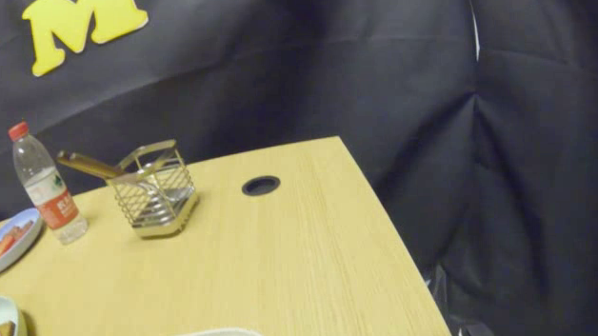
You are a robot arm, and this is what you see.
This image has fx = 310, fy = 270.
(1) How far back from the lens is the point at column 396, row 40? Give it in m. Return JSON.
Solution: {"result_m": 0.62}
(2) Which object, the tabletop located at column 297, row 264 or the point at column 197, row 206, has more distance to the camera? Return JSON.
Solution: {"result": "point at column 197, row 206"}
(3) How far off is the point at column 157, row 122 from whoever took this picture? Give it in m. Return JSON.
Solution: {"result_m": 0.67}
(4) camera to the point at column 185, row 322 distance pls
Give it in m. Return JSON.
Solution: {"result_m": 0.22}
